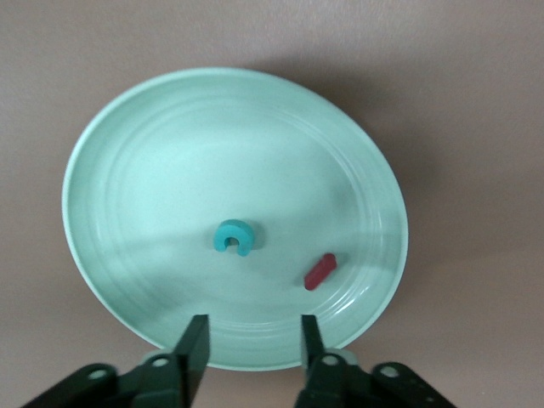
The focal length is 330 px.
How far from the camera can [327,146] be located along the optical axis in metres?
0.17

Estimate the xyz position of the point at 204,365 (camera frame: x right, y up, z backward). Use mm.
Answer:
(-33, -75, -155)

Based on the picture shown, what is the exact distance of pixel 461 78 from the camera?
165mm

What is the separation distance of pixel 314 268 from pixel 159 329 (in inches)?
4.55

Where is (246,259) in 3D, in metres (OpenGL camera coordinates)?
(-0.018, -0.034, -0.214)

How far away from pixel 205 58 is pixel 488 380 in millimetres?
302

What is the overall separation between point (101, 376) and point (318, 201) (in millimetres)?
133

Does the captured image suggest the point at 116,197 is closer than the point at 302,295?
Yes

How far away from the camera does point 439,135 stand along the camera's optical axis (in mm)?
177

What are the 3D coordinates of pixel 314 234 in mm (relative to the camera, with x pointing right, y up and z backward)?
(24, -16, -202)

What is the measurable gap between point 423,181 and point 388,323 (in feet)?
0.36

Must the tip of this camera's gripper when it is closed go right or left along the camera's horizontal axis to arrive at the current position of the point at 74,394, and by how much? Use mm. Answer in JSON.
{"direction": "left", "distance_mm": 49}

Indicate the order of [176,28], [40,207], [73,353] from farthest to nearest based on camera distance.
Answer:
[73,353], [40,207], [176,28]

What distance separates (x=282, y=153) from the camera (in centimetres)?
18.1

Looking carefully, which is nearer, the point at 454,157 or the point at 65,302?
the point at 454,157

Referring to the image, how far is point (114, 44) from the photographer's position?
171mm

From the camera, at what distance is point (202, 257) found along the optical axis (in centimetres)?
21.5

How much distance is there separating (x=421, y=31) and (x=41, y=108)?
21.0cm

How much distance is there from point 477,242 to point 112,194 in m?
0.23

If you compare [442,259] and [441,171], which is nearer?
[441,171]

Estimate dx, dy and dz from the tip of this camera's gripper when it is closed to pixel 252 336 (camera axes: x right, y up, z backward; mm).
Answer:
(-5, -28, -67)

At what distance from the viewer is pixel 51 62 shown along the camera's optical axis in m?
0.18

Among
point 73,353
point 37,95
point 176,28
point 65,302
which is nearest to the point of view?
point 176,28

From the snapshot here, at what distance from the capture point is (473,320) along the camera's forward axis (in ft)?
0.75

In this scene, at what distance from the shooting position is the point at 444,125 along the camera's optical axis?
0.17m

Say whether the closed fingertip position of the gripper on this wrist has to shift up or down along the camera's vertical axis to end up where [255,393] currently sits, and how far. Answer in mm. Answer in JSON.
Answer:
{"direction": "down", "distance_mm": 97}

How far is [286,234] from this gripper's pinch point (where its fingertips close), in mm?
63
